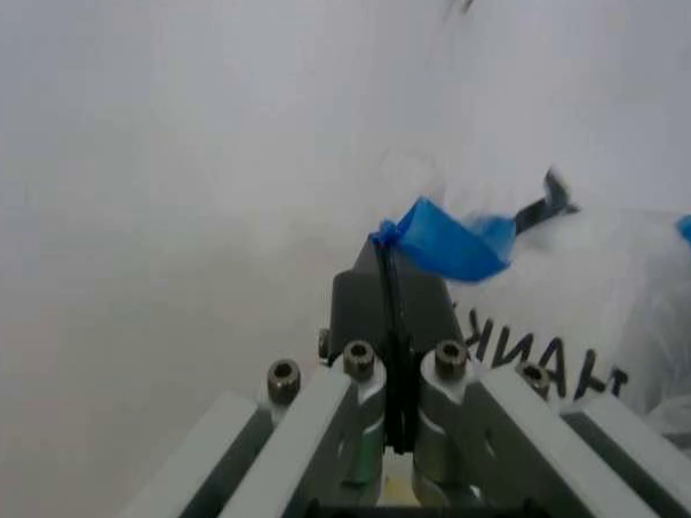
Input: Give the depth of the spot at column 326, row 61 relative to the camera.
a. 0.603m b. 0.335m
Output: b. 0.335m
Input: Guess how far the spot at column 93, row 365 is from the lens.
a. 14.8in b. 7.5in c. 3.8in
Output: a. 14.8in
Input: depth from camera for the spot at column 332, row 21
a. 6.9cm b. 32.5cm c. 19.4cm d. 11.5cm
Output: b. 32.5cm
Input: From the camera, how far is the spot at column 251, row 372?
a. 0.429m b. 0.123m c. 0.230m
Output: a. 0.429m
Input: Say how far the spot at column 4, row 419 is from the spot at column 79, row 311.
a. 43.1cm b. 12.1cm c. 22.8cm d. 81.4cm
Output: b. 12.1cm
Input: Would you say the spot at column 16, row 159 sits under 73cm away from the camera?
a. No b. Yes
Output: b. Yes
